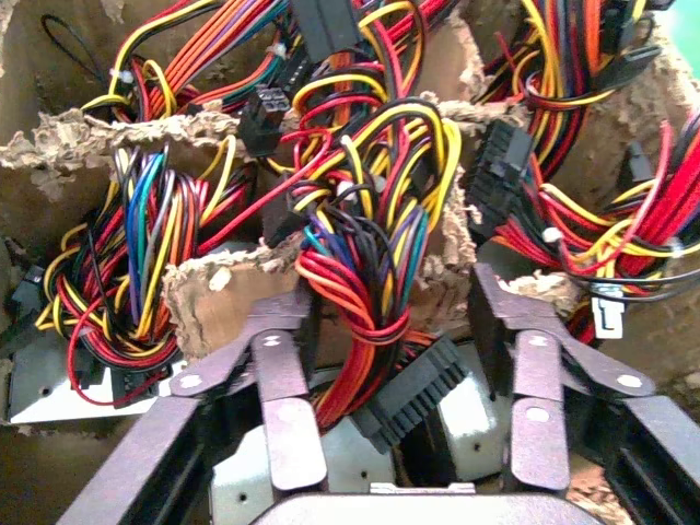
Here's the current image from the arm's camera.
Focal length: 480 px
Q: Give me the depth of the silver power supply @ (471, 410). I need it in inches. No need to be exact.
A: 9 in
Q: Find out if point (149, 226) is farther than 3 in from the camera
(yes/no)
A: yes
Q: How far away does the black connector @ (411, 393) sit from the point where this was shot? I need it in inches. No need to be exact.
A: 7 in
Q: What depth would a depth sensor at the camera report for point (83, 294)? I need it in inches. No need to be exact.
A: 8 in
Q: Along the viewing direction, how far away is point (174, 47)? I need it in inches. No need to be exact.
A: 9 in
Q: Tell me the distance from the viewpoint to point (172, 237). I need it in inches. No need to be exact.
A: 6 in
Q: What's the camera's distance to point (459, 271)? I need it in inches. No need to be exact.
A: 7 in
